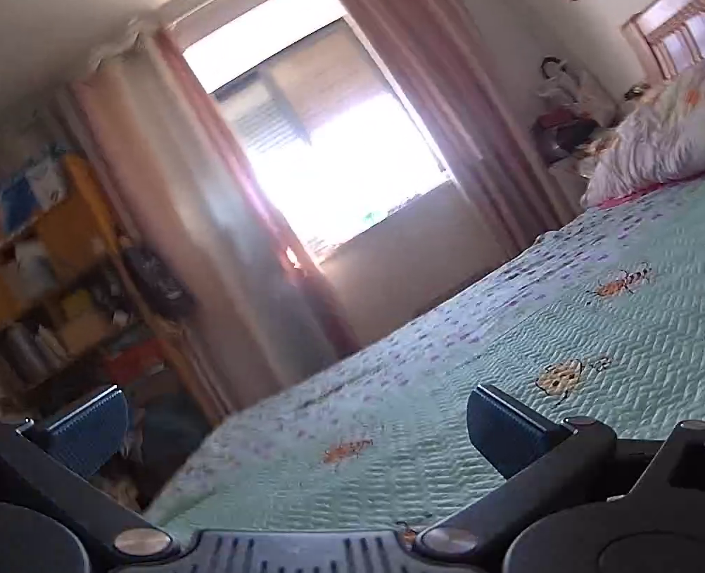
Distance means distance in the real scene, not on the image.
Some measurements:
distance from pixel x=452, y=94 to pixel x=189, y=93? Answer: Somewhere around 1.37 m.
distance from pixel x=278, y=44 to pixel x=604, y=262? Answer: Somewhere around 2.67 m.
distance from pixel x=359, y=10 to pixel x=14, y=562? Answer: Somewhere around 2.90 m.
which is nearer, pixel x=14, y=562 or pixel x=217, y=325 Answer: Should be pixel x=14, y=562.
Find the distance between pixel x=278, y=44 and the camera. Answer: 3.04 m.
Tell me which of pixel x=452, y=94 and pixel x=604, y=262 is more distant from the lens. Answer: Pixel x=452, y=94 is the farther one.
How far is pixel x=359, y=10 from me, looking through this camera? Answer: About 2.53 m from the camera.
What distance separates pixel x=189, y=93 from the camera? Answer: Roughly 2.55 m from the viewpoint.
